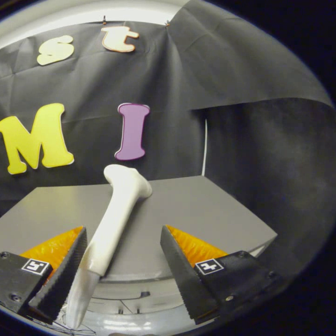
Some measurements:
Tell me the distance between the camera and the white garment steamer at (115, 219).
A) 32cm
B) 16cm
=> B)
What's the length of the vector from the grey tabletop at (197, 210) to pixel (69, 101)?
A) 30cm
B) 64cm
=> B)
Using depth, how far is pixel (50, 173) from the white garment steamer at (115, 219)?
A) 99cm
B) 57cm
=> B)
